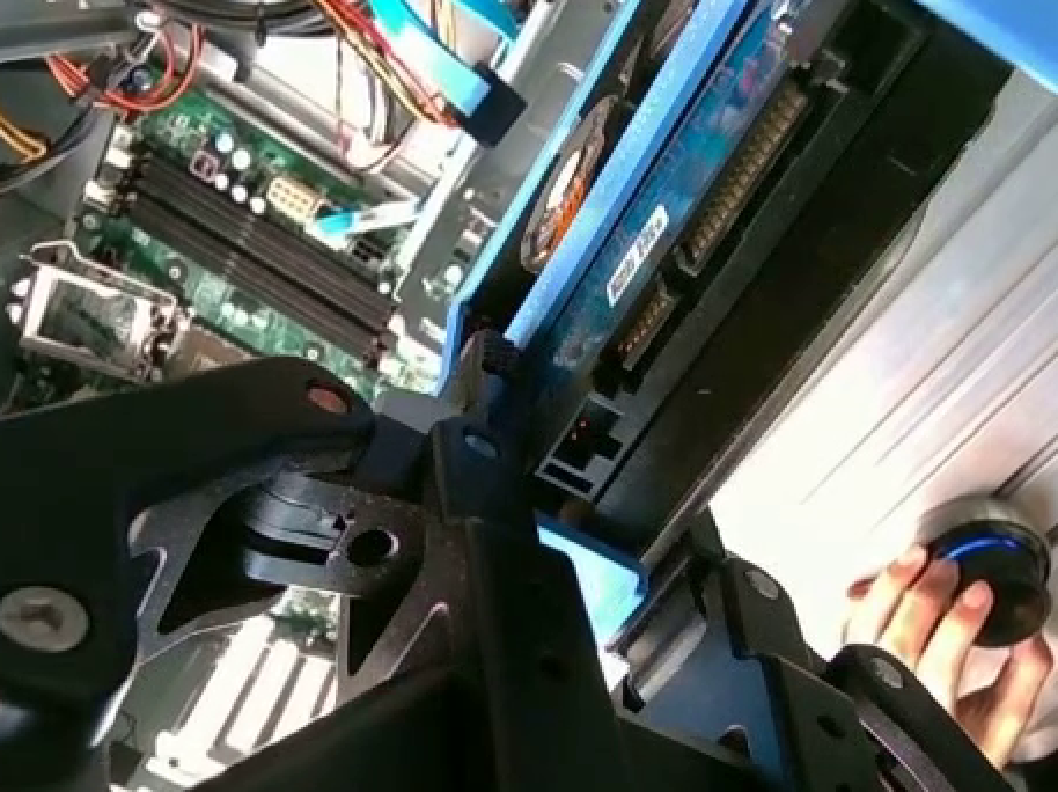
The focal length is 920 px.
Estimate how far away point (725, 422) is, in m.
0.125
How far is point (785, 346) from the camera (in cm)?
11.8
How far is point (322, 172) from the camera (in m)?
0.407
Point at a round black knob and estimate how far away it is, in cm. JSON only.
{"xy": [975, 533], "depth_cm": 45.2}
